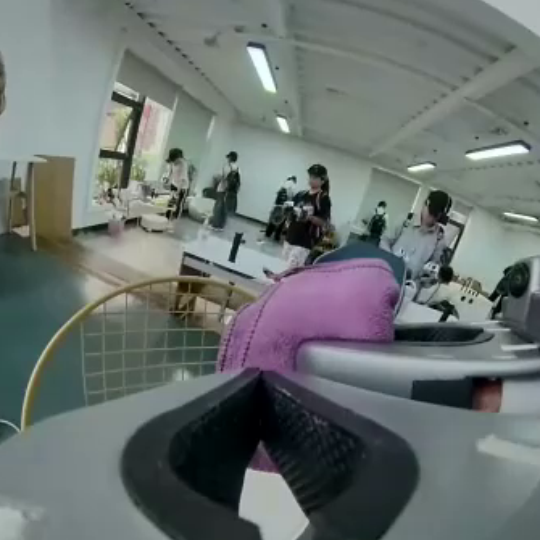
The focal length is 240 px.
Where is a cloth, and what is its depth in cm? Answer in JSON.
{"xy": [310, 324], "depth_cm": 11.8}
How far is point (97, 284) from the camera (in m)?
1.558
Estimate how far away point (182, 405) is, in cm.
6.9
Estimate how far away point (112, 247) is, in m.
2.633
